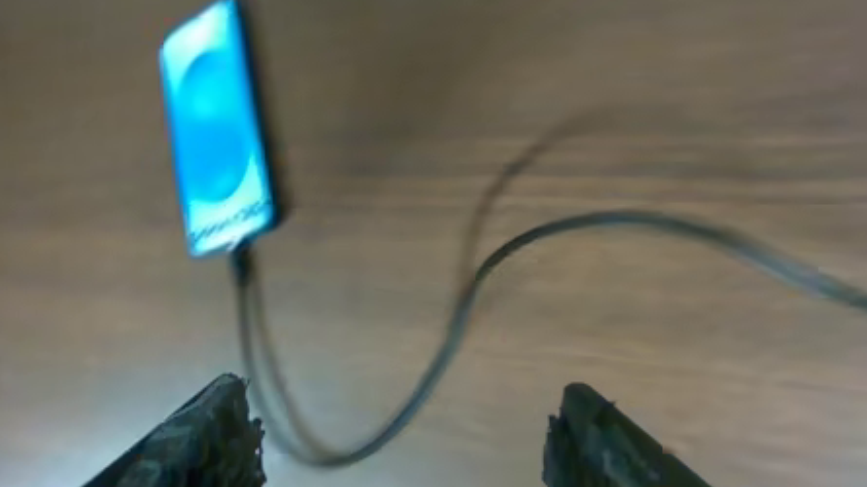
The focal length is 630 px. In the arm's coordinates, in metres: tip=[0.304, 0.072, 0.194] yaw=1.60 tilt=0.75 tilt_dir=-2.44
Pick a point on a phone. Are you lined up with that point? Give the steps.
Phone: pixel (228, 203)
Going straight down, the gripper lands at: (649, 316)
Gap right in the image ≈ -0.243 m
Gap up in the image ≈ 0.058 m
Image right, in the arm's axes = (cos(yaw), sin(yaw)) = (cos(1.60), sin(1.60)) = (-0.029, 1.000)
Image up, in the arm's axes = (-sin(yaw), cos(yaw)) = (-1.000, -0.029)
Move = gap right * image right + gap up * image up = -0.243 * (-0.029, 1.000) + 0.058 * (-1.000, -0.029) = (-0.051, -0.245) m
New position = tip + move = (0.304, 0.072) + (-0.051, -0.245) = (0.253, -0.173) m
Length of the move = sqrt((-0.051)^2 + (-0.245)^2) = 0.250 m
Lined up (within 0.02 m)? 0.250 >= 0.02, so no
